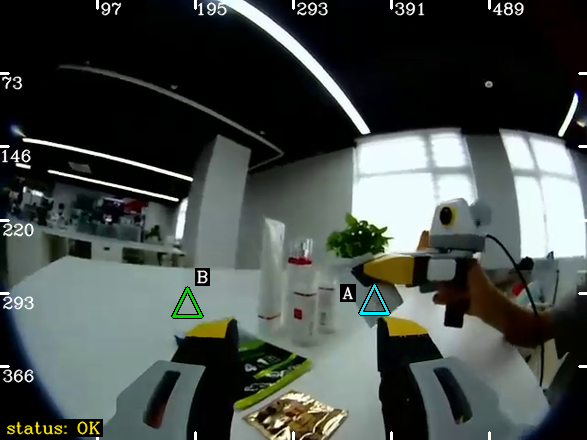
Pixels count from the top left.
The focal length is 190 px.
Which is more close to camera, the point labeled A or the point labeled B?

point labeled A

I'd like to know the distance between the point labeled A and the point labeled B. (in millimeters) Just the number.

398

